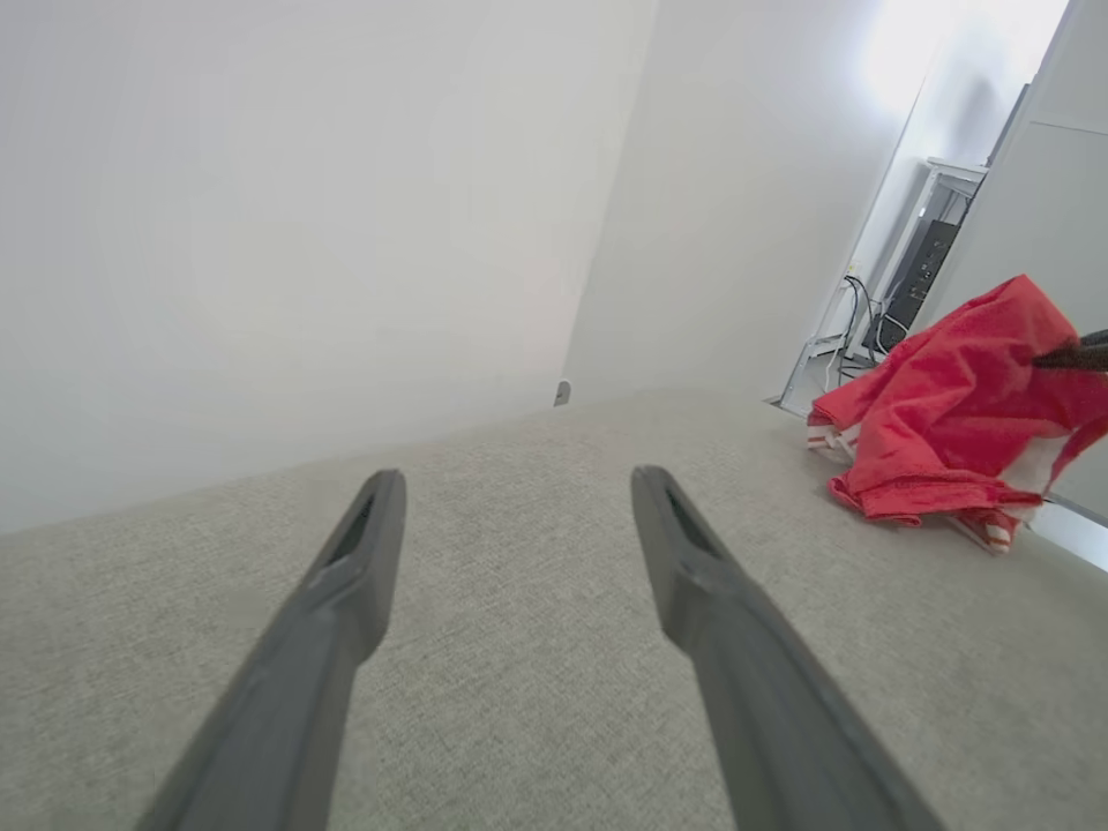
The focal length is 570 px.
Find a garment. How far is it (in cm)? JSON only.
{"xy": [963, 425], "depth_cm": 39.7}
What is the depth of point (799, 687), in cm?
6.3
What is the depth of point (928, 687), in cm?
23.0
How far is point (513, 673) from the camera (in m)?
0.200
